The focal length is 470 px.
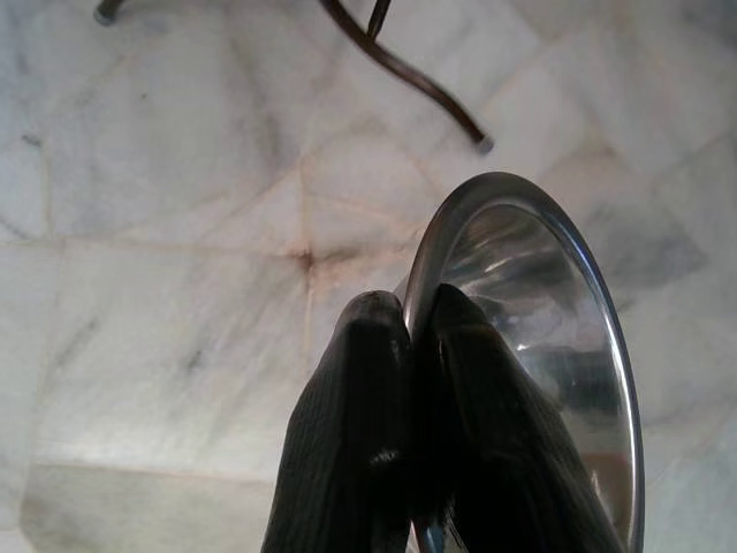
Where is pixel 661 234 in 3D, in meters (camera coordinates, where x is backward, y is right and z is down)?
(-0.767, 0.475, -0.071)

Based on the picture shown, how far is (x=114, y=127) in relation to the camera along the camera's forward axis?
2.495ft

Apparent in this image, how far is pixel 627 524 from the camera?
0.522 feet

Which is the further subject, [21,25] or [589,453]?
[21,25]

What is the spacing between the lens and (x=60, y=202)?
72.1cm

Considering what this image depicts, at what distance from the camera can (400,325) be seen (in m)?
0.077

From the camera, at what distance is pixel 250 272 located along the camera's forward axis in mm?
698

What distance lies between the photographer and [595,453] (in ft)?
0.552

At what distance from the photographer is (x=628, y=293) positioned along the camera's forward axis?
2.490 ft

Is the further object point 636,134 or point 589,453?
point 636,134

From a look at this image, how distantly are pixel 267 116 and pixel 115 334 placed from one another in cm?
40.5

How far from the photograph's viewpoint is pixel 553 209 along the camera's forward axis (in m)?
0.154

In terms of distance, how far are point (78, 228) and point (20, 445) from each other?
323mm

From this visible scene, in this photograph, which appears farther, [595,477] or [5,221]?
[5,221]

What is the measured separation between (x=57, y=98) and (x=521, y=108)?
2.523 ft

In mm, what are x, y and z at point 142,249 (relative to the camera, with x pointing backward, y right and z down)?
(-705, -346, -42)

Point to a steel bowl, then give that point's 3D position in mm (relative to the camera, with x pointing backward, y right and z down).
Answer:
(542, 335), at (-172, 63, 21)

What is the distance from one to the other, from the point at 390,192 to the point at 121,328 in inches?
17.64
